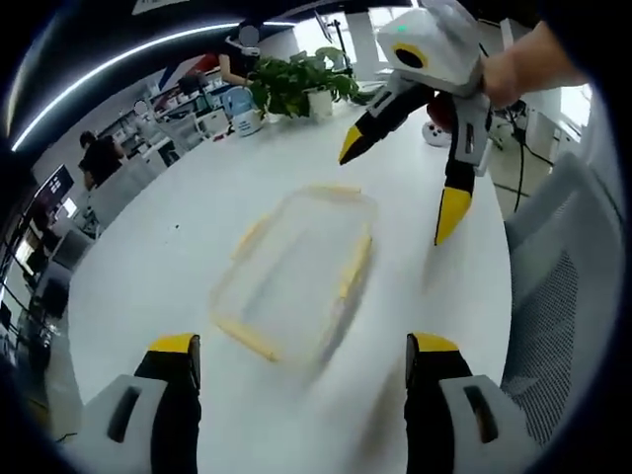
- Estimate the depth separation of the surface at (255, 178) relative to the surface at (172, 276).
- ~6.1 inches.
- At what distance from the camera does the round white table at (178, 247) appear?
- ~13.6 inches.
- What is the direct line distance between the round white table at (178, 247) and the surface at (172, 276)?
- ~2.9 inches.
- At what distance from the camera does the surface at (350, 331) appear?
- ~7.5 inches.
- What's the range from the camera to the surface at (250, 105)?
- ~26.0 inches.
